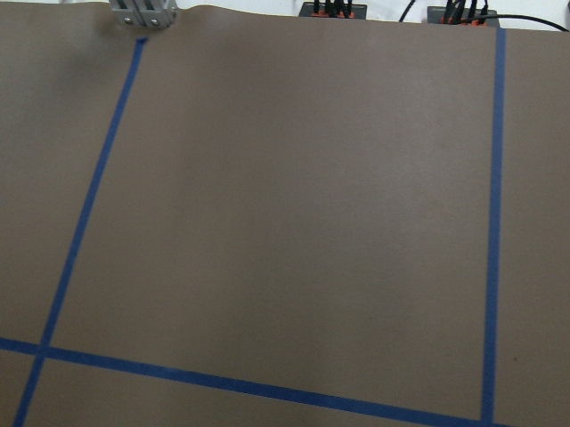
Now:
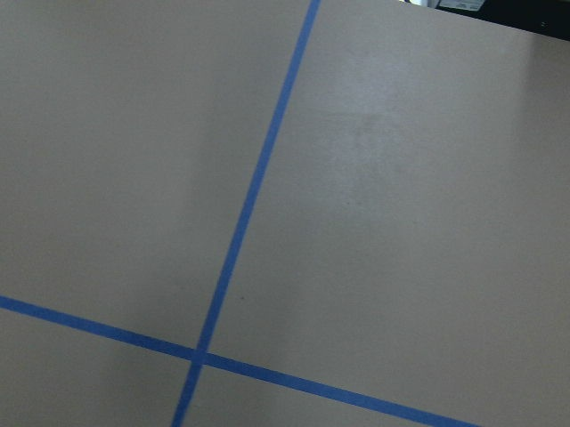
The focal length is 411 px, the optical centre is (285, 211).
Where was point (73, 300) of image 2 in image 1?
[339, 380]
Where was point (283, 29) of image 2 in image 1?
[476, 78]
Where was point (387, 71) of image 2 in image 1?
out of view
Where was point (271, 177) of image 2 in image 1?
[508, 226]
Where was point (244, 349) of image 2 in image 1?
[533, 414]
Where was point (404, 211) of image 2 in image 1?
out of view
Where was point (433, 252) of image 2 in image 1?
out of view
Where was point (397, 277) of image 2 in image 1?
out of view
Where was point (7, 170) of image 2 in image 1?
[242, 254]
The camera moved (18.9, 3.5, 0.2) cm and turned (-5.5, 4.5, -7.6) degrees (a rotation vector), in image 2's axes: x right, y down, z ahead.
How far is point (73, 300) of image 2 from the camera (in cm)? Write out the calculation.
In image 1: (339, 380)
Lens distortion: small
With the camera's turn undone = (339, 380) rotated by (5.5, -4.5, 7.6) degrees = (286, 338)
Disparity in x = 286 − 73 = 213 px
Pixels from centre = 286 − 285 = 1 px
Depth = (focal length × move right − pixels from centre × move ahead) / disparity = (411 × 18.9 − 1 × 0.2) / 213 = (7767.9 − 0.2) / 213 = 7767.7 / 213 = 36.5 cm
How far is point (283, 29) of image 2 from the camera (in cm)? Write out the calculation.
In image 1: (476, 78)
Lens distortion: small
With the camera's turn undone = (476, 78) rotated by (5.5, -4.5, 7.6) degrees = (462, 63)
Disparity in x = 462 − 283 = 179 px
Pixels from centre = 462 − 285 = 177 px
Depth = (focal length × move right − pixels from centre × move ahead) / disparity = (411 × 18.9 − 177 × 0.2) / 179 = (7767.9 − 35.4) / 179 = 7732.5 / 179 = 43.2 cm
